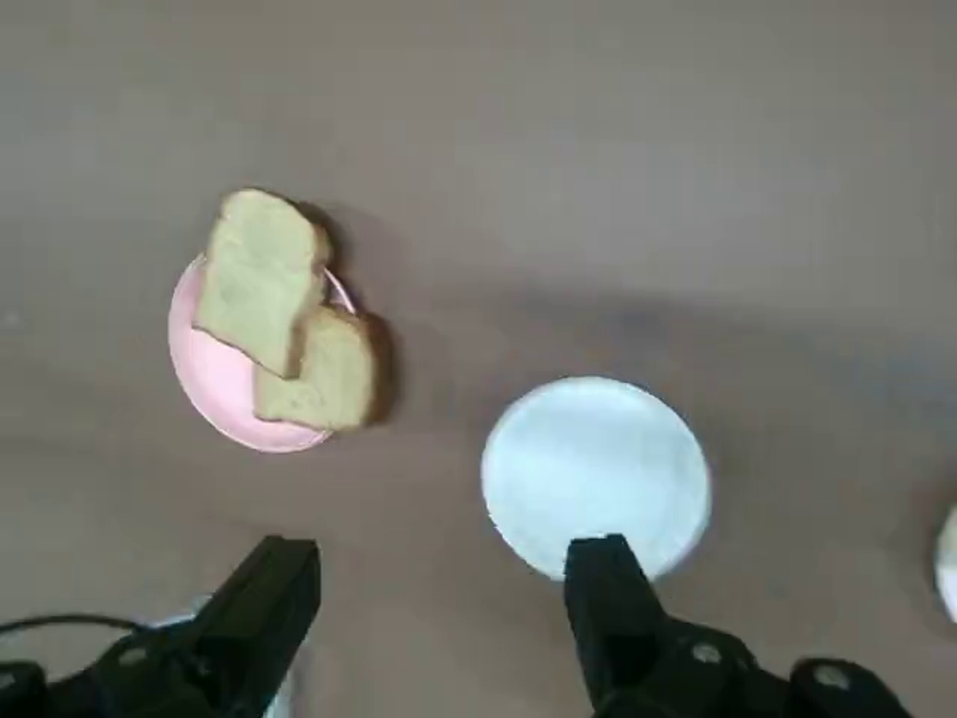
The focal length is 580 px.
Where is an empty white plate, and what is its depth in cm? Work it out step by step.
Location: (597, 468)
Edges: (482, 478), (711, 478)
Size in pixels = 711 - 482 = 229 px
Actual size ≈ 18.8 cm
Depth = focal length * actual size / size in pixels = 580 * 18.8 / 229 = 47.6 cm
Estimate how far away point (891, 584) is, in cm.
45.5
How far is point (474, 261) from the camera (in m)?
0.487
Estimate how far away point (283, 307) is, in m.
0.483
